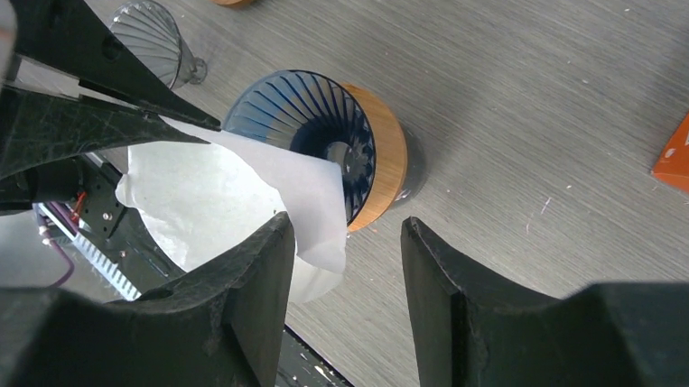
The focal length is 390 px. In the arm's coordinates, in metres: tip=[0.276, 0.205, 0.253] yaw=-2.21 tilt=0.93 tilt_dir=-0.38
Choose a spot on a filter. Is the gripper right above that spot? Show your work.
Filter: at (315, 198)
Going straight down, the gripper lands at: (432, 196)
Error right in the picture ~ -0.021 m
Error up in the picture ~ 0.008 m
Picture right, in the arm's axes = (cos(yaw), sin(yaw)) = (cos(-2.21), sin(-2.21)) = (-0.597, -0.803)
Picture up, in the arm's axes = (-sin(yaw), cos(yaw)) = (0.803, -0.597)
Move = error right * picture right + error up * picture up = -0.021 * (-0.597, -0.803) + 0.008 * (0.803, -0.597) = (0.019, 0.012) m
Goal = tip + move = (0.276, 0.205) + (0.019, 0.012) = (0.295, 0.217) m
Distance to move = sqrt(0.019**2 + 0.012**2) = 0.022 m
Lined up (within 0.02 m)? 0.022 >= 0.02, so no
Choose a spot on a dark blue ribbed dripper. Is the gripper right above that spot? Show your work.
Dark blue ribbed dripper: at (306, 125)
Going straight down, the gripper lands at: (432, 196)
Error right in the picture ~ -0.062 m
Error up in the picture ~ 0.052 m
Picture right, in the arm's axes = (cos(yaw), sin(yaw)) = (cos(-2.21), sin(-2.21)) = (-0.597, -0.803)
Picture up, in the arm's axes = (-sin(yaw), cos(yaw)) = (0.803, -0.597)
Move = error right * picture right + error up * picture up = -0.062 * (-0.597, -0.803) + 0.052 * (0.803, -0.597) = (0.079, 0.019) m
Goal = tip + move = (0.276, 0.205) + (0.079, 0.019) = (0.355, 0.224) m
Distance to move = sqrt(0.079**2 + 0.019**2) = 0.081 m
Lined up (within 0.02 m)? 0.081 >= 0.02, so no
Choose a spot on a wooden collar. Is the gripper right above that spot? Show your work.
Wooden collar: at (387, 157)
Going straight down, the gripper lands at: (432, 196)
Error right in the picture ~ -0.008 m
Error up in the picture ~ 0.030 m
Picture right, in the arm's axes = (cos(yaw), sin(yaw)) = (cos(-2.21), sin(-2.21)) = (-0.597, -0.803)
Picture up, in the arm's axes = (-sin(yaw), cos(yaw)) = (0.803, -0.597)
Move = error right * picture right + error up * picture up = -0.008 * (-0.597, -0.803) + 0.030 * (0.803, -0.597) = (0.029, -0.011) m
Goal = tip + move = (0.276, 0.205) + (0.029, -0.011) = (0.305, 0.194) m
Distance to move = sqrt(0.029**2 + (-0.011)**2) = 0.031 m
Lined up (within 0.02 m)? 0.031 >= 0.02, so no
